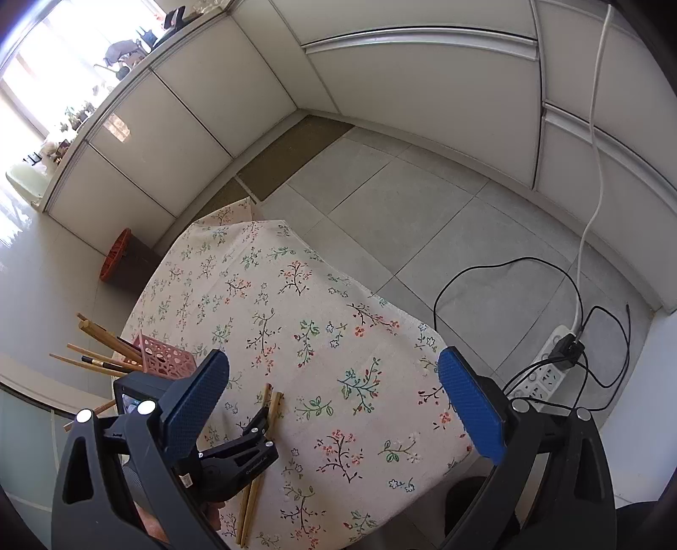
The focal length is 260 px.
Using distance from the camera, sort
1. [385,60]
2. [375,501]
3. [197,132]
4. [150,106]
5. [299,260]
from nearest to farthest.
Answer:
[375,501] → [299,260] → [385,60] → [150,106] → [197,132]

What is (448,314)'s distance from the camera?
0.474m

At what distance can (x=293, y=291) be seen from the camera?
0.323m

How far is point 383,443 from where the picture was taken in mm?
200

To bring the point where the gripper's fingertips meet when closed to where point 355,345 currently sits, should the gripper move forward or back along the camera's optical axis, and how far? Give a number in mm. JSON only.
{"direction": "forward", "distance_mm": 126}

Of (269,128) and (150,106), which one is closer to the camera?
(150,106)

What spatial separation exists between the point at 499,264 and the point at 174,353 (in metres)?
0.606

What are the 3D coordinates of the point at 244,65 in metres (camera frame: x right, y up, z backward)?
(-0.389, 0.929, -0.797)

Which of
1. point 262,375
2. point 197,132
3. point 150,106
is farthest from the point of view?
point 197,132

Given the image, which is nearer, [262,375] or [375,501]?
[375,501]

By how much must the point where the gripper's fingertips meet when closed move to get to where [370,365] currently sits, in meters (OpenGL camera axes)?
(0.033, -0.046, -0.111)

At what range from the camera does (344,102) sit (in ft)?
2.468

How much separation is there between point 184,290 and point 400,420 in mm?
436

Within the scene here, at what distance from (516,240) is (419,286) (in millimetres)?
249

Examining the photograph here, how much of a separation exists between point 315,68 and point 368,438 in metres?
0.982

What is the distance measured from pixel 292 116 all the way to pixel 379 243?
923mm

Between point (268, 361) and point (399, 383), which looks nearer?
point (399, 383)

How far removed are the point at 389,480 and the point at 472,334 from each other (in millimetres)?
340

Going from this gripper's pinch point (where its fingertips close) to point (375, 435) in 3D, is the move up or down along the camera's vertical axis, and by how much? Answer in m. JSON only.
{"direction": "down", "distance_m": 0.106}

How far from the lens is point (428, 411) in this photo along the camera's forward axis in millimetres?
198

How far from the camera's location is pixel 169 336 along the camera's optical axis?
1.342 ft

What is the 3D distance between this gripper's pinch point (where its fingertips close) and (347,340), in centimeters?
13.6

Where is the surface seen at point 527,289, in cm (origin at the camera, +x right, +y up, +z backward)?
(38.3, -1.9, -41.7)

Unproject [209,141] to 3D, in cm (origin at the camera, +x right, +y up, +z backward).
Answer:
(-56.3, 61.9, -95.9)

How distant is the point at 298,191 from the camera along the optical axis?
0.860m

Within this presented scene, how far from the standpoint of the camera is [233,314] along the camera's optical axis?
1.157ft

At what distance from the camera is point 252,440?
200 millimetres
